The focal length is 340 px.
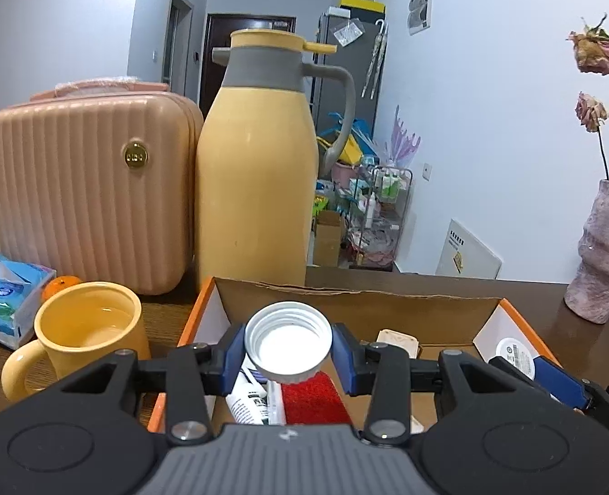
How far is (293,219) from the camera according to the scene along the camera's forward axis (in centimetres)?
36.8

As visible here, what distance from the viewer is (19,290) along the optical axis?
257mm

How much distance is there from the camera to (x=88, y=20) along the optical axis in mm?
1770

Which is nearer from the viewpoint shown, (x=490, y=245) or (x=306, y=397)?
(x=306, y=397)

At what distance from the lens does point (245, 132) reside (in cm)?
31.6

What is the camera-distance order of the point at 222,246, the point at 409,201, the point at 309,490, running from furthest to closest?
the point at 409,201 → the point at 222,246 → the point at 309,490

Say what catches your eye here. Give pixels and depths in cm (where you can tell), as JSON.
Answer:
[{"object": "beige block", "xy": [397, 340]}, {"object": "yellow mug", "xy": [85, 335], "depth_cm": 25.9}, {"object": "yellow thermos jug", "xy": [256, 172], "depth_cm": 32.7}, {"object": "white screw cap", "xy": [289, 343], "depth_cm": 14.9}, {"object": "orange-rimmed cardboard box", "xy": [336, 300], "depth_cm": 33.5}, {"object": "white tube", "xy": [247, 401], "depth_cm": 23.8}]

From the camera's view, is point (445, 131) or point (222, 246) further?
point (445, 131)

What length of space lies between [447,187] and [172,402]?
162.9 cm

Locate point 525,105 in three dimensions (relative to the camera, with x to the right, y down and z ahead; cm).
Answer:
(76.5, -48.5, 91.5)

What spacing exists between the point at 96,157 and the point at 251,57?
0.187 meters

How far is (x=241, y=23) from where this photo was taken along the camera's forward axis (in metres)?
3.720

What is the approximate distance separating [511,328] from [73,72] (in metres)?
2.964

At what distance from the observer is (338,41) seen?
2458 millimetres

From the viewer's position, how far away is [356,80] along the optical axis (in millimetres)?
2609

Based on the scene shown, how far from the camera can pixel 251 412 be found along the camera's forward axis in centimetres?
22.9

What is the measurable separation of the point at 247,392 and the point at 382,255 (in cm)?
195.2

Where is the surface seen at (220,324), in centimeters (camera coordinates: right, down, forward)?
(-8.0, 7.3, 31.2)
